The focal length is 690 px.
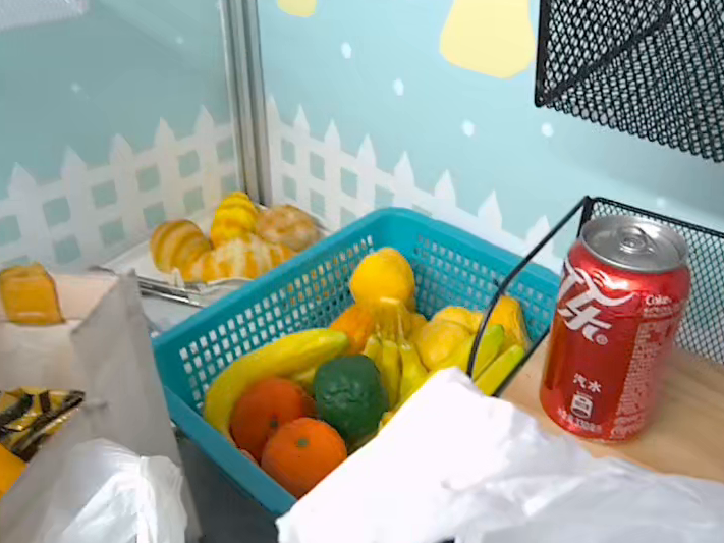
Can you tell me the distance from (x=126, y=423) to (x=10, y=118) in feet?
1.45

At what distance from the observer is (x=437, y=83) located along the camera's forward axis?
69.3 cm

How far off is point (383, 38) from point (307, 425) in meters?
0.40

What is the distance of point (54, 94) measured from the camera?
29.64 inches

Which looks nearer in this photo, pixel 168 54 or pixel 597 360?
pixel 597 360

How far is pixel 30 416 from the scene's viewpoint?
451 millimetres

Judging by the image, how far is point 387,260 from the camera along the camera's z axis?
2.226 ft

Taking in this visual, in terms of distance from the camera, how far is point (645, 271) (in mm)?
349

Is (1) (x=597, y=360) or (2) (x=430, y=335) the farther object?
(2) (x=430, y=335)

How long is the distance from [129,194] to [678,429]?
27.01 inches

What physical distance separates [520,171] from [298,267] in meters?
0.23

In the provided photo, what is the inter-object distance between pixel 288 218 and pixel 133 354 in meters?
0.44

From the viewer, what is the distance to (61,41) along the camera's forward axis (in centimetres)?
73.9

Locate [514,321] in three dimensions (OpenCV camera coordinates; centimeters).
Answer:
(14.4, 4.5, 65.3)

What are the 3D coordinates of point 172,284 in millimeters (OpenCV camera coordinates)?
(-221, 15, 787)

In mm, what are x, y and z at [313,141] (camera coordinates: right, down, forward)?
(-64, -153, 869)

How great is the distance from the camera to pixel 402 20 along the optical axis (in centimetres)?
69.5

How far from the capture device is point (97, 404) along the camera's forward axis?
0.41 m

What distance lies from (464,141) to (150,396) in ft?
1.29

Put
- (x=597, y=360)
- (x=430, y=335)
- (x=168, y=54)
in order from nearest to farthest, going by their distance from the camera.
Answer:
(x=597, y=360), (x=430, y=335), (x=168, y=54)

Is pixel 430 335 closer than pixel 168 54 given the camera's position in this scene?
Yes

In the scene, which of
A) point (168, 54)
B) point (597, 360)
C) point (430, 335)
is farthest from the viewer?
point (168, 54)

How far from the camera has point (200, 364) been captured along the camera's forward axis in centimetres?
61.0
